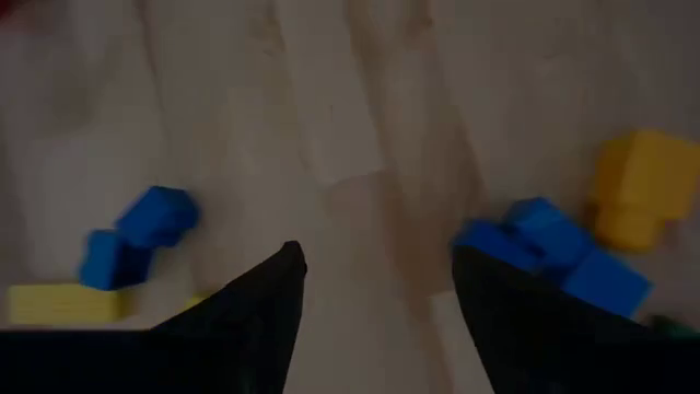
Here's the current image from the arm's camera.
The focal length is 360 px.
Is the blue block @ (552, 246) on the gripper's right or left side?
right
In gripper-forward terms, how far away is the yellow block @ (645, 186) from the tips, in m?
0.059
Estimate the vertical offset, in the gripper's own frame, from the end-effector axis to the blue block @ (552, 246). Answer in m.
down by 0.022
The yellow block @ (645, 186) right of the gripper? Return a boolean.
True
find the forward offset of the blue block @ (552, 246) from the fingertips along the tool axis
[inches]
2.0
